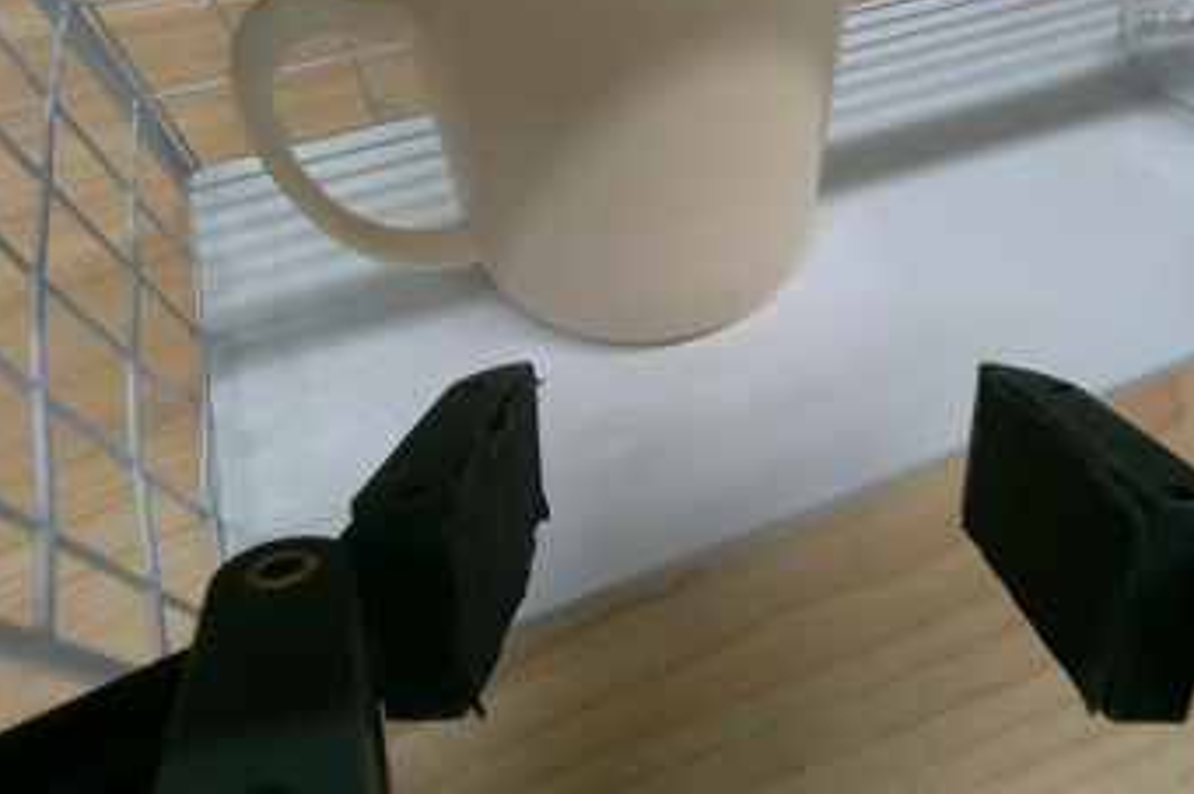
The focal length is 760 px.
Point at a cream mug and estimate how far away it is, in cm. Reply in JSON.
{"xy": [639, 127], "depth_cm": 12.8}
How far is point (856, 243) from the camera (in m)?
0.20
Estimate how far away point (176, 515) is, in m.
0.17
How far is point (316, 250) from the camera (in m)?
0.20
